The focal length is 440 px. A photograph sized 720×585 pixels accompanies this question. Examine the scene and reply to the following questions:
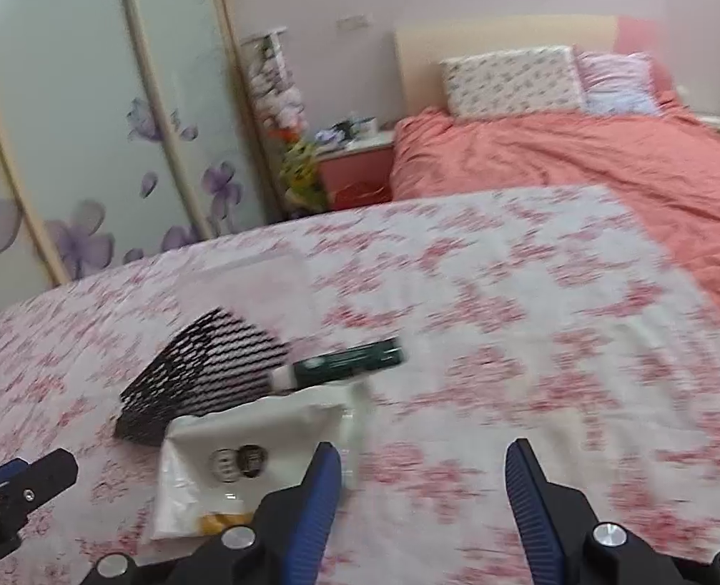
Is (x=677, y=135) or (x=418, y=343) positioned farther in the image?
(x=677, y=135)

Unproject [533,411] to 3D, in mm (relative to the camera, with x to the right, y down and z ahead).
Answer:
(88, 60, 206)

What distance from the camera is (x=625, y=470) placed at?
161mm

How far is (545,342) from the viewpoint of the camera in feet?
0.812

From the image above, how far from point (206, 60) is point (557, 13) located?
6.041ft

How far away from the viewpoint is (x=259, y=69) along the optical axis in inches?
82.91

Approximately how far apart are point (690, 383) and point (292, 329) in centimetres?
26.5

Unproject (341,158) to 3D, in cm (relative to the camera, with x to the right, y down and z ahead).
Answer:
(-10.5, -67.0, 213.4)

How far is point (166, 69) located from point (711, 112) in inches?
117.62

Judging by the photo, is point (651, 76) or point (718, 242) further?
point (651, 76)

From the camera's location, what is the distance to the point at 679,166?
116.0cm

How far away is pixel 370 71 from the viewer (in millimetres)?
2224

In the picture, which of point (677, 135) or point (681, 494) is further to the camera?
point (677, 135)

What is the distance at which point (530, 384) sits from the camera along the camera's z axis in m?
0.223

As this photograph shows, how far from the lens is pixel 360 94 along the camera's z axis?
2.303 metres

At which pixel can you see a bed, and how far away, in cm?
(676, 203), 94.0 cm

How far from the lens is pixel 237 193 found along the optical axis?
7.314 feet

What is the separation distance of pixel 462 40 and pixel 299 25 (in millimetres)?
887
